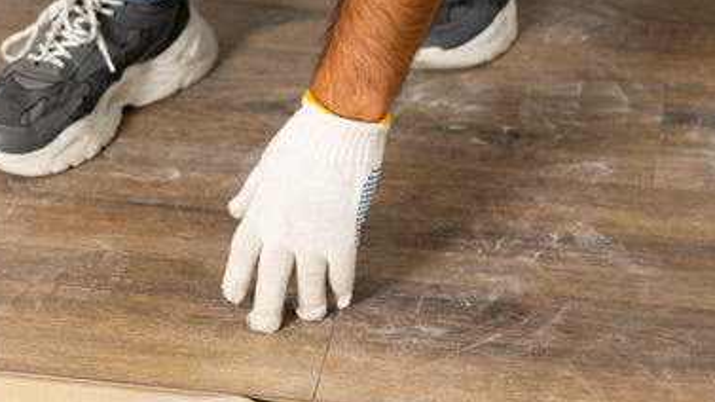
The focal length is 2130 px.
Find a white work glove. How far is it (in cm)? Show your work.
Position in the image: (304, 215)
Endpoints: (260, 330), (342, 118)
Apparent span = sqrt((342 - 260)^2 + (330 - 118)^2) = 227 px
True span: about 18.1 cm
Distance from the camera = focal length * true span / apparent span = 2130 * 18.1 / 227 = 169.8 cm
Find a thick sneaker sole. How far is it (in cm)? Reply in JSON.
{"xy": [109, 107], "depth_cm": 197.9}
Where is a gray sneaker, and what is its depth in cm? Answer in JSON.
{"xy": [82, 78], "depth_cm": 195.3}
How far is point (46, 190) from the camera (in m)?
1.920
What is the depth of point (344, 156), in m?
1.683
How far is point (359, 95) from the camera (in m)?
1.674
